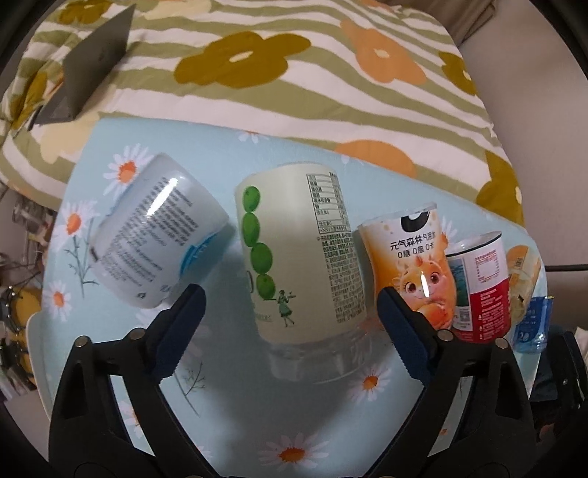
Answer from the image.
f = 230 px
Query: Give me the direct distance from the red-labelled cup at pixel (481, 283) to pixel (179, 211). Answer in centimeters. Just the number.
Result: 21.1
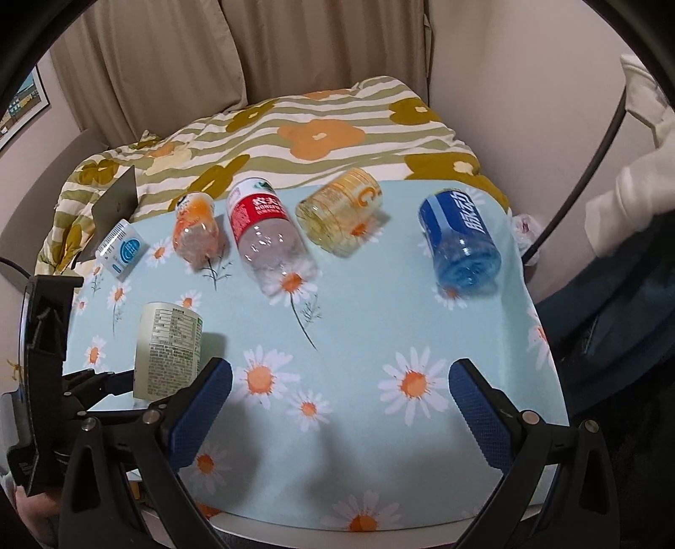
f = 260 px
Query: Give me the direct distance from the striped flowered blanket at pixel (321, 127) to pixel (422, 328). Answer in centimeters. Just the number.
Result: 85.6
